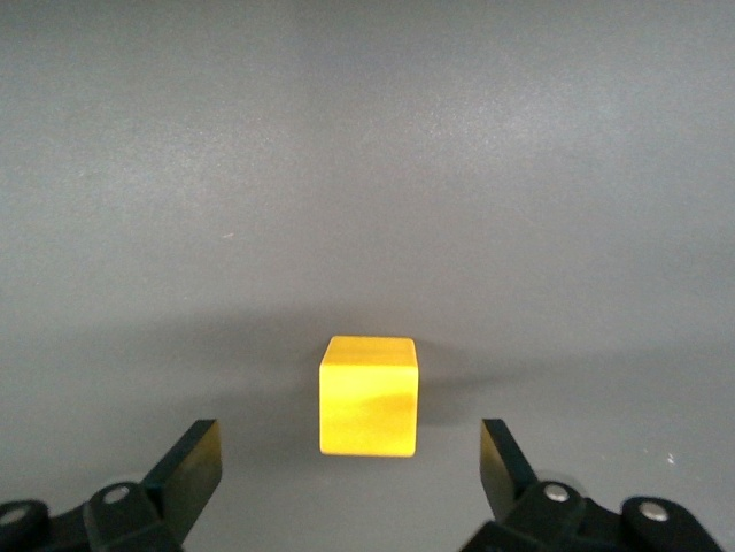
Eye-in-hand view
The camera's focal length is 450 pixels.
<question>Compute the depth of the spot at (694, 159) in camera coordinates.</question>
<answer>approx. 9.8in</answer>
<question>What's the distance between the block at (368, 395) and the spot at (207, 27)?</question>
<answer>approx. 8.7in</answer>
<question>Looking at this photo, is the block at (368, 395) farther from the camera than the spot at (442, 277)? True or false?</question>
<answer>false</answer>
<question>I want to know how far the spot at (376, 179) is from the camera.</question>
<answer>approx. 10.1in</answer>
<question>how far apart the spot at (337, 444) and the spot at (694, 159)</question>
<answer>approx. 10.0in</answer>
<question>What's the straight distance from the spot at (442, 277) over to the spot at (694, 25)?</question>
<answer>approx. 7.5in</answer>
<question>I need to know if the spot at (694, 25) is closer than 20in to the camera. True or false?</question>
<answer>true</answer>
